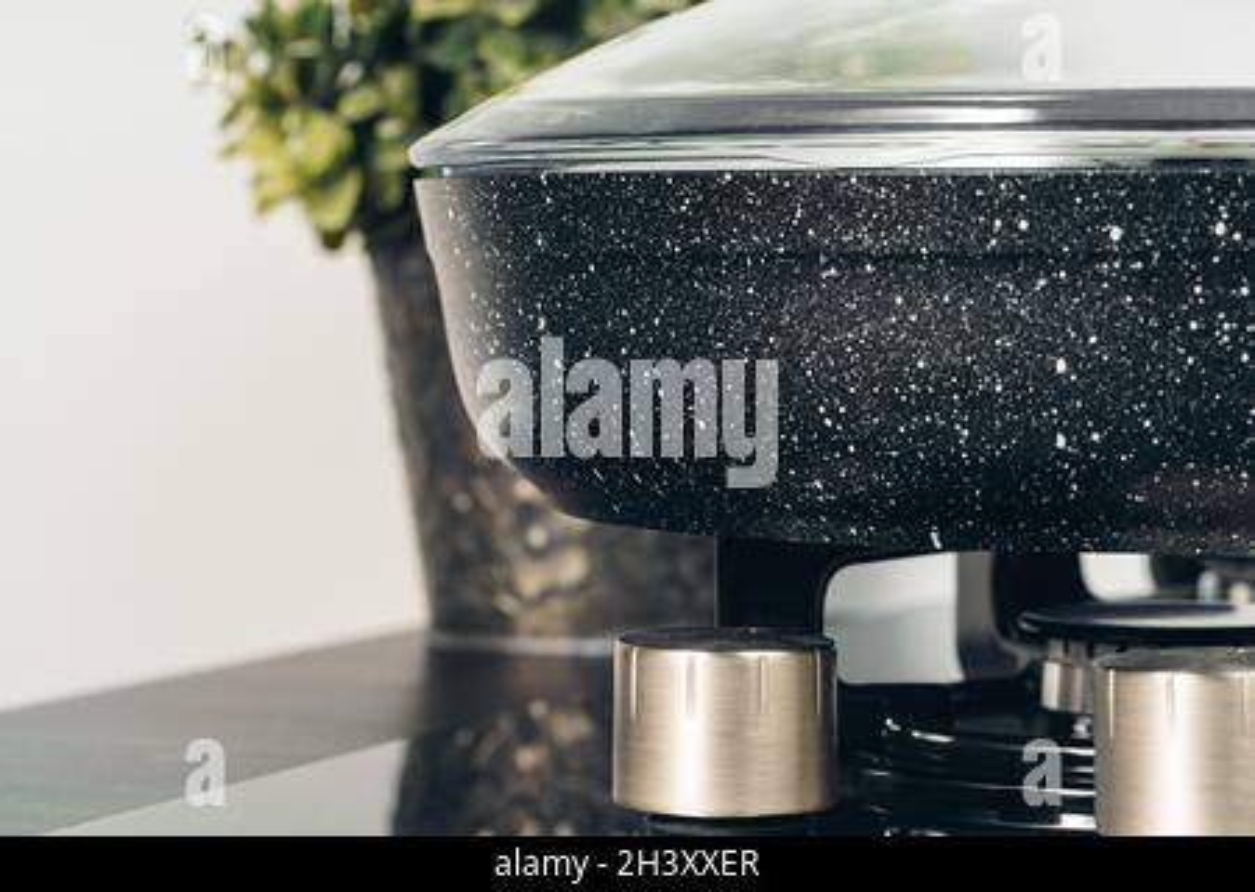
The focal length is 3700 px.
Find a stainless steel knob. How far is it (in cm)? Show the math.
Pixel: (723, 723)
Edges: (614, 720), (835, 723)
Span in the image = √((835 - 614)² + (723 - 720)²) = 221 px
Actual span ≈ 4.1 cm
Distance = focal length × actual span / span in the image = 3700 × 4.1 / 221 = 68.6 cm
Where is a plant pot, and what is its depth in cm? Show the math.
Pixel: (506, 511)
Edges: (372, 249), (612, 631)
Span in the image = √((612 - 372)² + (631 - 249)²) = 451 px
Actual span ≈ 13.2 cm
Distance = focal length × actual span / span in the image = 3700 × 13.2 / 451 = 108.3 cm
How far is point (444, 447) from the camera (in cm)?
108.8
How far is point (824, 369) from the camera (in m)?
0.662
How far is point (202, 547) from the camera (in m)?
1.357
